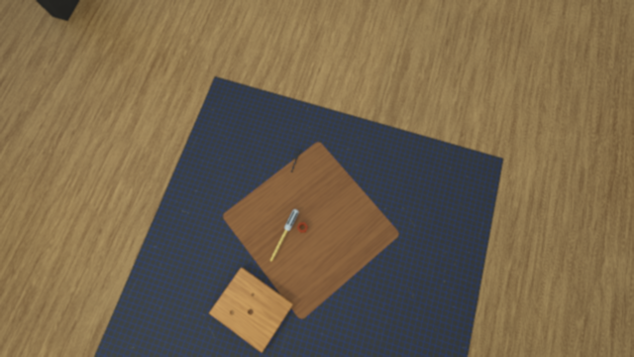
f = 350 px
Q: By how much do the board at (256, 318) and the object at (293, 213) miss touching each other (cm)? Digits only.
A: 4
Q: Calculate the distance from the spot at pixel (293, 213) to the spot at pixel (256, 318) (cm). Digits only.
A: 21
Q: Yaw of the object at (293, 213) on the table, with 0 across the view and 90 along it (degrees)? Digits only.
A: 64
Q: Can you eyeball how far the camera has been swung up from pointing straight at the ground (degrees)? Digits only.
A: 15
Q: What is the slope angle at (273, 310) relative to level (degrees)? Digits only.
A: 0
